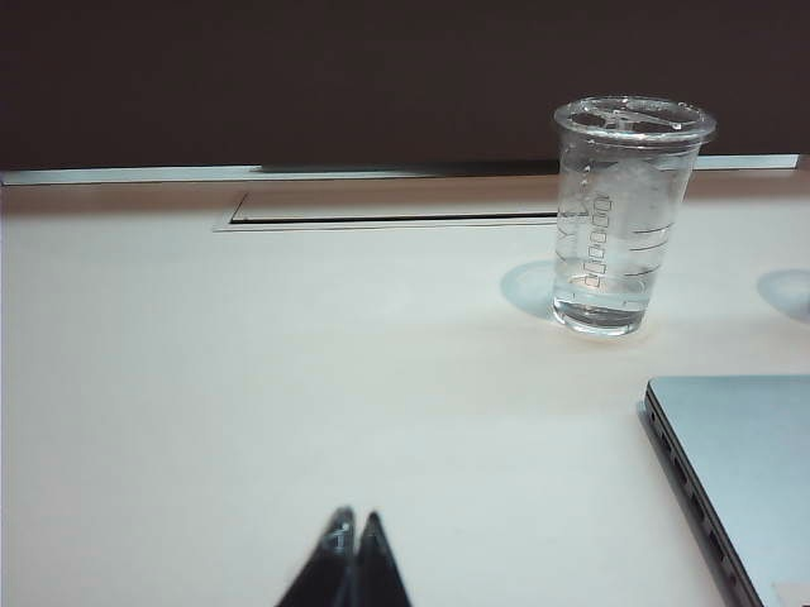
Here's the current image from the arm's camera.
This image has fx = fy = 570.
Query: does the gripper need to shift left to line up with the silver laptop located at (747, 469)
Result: nope
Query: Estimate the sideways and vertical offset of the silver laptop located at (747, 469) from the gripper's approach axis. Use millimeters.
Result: right by 166 millimetres, down by 123 millimetres
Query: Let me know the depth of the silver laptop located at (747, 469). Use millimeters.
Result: 275 millimetres
